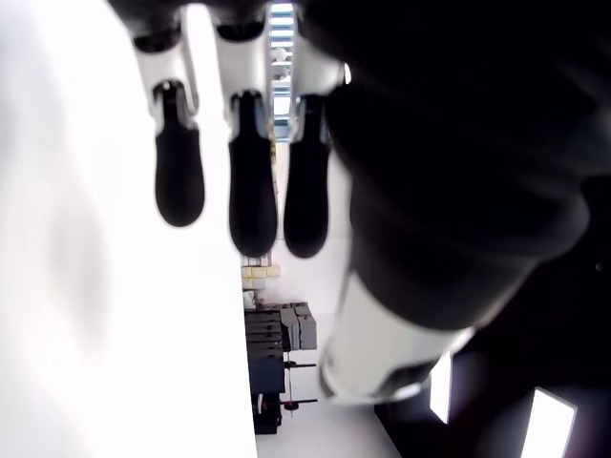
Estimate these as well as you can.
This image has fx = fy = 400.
From where the picture was taken, point (34,347) is about 3 inches away.
The estimated depth of point (33,224) from the camera is 4 inches.
